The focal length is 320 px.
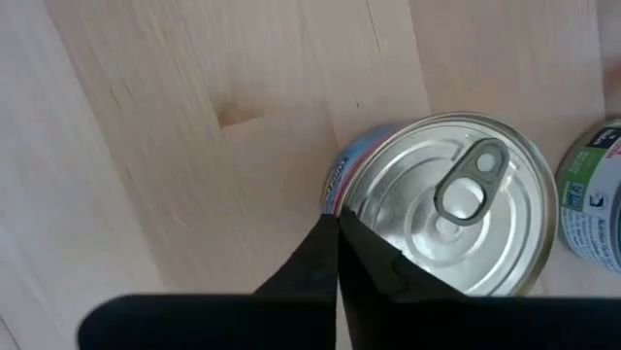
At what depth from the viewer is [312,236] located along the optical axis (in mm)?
83

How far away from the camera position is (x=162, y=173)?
0.408 feet

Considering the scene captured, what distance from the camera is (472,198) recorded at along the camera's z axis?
11.5cm

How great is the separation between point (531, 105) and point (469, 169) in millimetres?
61

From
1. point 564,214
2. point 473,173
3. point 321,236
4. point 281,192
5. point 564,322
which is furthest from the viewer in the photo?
point 564,214

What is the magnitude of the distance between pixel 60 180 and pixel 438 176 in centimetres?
14.1

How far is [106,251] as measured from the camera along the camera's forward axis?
0.419 ft

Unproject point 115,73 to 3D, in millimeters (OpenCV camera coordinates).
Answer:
(-71, -37, 114)

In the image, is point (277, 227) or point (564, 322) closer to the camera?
point (564, 322)

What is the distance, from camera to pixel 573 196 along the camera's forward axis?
14.9cm

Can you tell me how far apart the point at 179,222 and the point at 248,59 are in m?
0.071

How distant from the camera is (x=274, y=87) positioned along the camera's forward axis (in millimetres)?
123

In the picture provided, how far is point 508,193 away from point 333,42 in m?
0.089

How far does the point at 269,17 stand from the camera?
0.118m

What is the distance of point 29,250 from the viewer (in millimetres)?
123

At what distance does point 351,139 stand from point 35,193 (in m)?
0.125

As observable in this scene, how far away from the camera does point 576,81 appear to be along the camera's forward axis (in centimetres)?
14.2

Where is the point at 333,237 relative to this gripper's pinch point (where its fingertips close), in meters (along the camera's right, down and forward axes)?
(-0.004, -0.002, -0.027)

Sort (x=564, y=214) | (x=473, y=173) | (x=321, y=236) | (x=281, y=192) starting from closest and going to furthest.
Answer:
1. (x=321, y=236)
2. (x=473, y=173)
3. (x=281, y=192)
4. (x=564, y=214)

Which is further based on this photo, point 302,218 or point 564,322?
point 302,218

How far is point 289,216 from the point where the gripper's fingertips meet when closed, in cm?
3.3

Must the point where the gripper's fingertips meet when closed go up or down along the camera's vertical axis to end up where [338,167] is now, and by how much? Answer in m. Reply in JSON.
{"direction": "up", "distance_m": 0.021}

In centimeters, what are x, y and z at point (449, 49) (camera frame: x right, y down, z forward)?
(5.8, -5.2, 13.1)

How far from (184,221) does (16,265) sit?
0.221ft

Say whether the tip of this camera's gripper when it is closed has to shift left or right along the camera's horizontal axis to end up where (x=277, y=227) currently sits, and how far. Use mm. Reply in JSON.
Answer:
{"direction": "left", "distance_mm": 24}

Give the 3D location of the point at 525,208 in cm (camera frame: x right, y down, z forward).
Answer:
(8.3, 1.3, 12.1)

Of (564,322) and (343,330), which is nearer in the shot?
(564,322)
